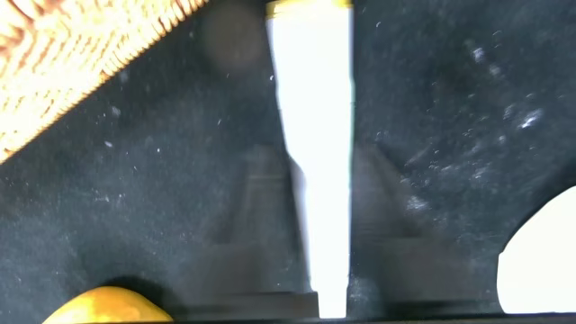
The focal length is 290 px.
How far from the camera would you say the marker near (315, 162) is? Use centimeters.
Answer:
Roughly 12.5 centimeters.
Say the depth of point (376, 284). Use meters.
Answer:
Roughly 0.151 meters.
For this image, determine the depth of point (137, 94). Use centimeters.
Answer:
Roughly 12.4 centimeters.
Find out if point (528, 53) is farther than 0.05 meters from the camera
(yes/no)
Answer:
Yes.
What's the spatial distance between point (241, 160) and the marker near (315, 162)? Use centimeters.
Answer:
Roughly 3.3 centimeters.
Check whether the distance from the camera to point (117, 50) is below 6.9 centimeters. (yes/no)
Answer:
No.
